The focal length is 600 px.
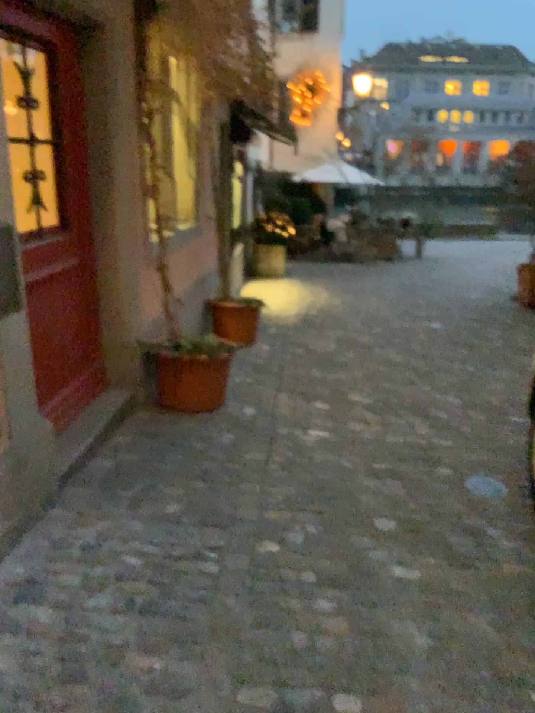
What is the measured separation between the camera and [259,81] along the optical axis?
4.22 m

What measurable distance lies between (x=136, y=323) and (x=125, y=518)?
145 cm

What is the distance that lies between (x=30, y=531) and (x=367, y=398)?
2.35 meters

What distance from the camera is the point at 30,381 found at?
7.44 ft

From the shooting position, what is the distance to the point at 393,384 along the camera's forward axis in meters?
4.28

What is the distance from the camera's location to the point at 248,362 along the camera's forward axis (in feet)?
15.3

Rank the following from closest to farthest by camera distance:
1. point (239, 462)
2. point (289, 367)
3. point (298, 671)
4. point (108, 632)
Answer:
point (298, 671) < point (108, 632) < point (239, 462) < point (289, 367)

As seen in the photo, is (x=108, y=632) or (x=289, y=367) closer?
(x=108, y=632)

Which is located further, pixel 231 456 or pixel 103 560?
pixel 231 456

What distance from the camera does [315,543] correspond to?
7.26 feet

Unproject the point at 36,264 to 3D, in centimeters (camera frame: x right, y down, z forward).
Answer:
(-100, -37, 260)

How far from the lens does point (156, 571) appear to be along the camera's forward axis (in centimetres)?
200

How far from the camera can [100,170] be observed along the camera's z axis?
3145mm

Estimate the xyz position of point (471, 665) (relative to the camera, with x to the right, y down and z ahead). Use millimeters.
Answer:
(565, 876, 1648)

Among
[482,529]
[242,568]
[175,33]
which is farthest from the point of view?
[175,33]

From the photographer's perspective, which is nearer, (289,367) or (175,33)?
(175,33)

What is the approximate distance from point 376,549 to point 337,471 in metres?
0.66

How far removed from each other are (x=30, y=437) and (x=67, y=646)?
836 mm

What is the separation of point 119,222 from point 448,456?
214 cm

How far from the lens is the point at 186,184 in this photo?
4.78 m

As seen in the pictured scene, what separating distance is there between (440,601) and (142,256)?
96.1 inches

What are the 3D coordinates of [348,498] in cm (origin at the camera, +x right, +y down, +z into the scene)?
(35, 64, 257)

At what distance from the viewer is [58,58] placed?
2756mm
